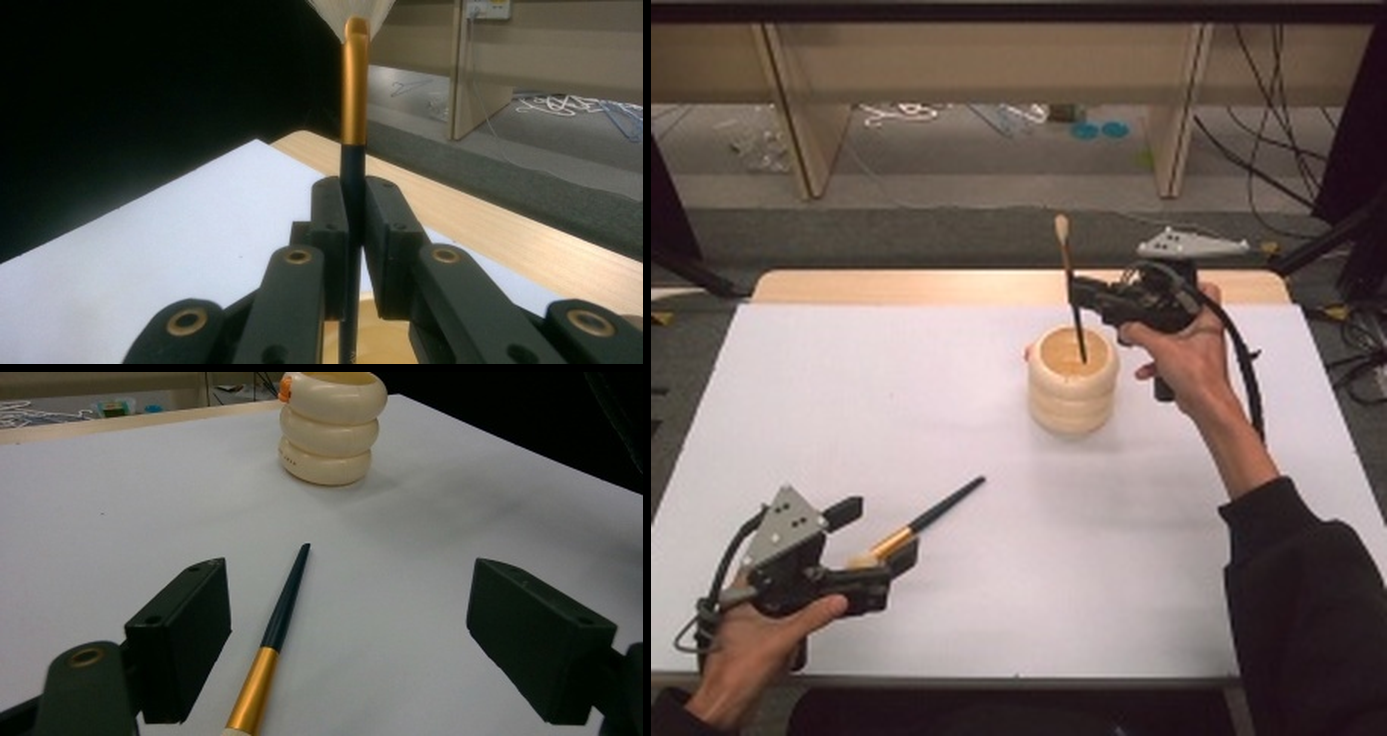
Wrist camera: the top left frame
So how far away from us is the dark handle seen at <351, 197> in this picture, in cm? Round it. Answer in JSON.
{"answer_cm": 9}
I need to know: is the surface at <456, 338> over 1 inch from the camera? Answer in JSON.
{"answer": true}
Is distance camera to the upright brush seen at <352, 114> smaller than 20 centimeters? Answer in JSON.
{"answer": true}
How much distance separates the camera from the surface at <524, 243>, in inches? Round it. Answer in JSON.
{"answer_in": 13}
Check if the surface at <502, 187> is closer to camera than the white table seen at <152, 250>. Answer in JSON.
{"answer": false}
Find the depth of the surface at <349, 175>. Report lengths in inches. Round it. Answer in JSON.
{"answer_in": 3}
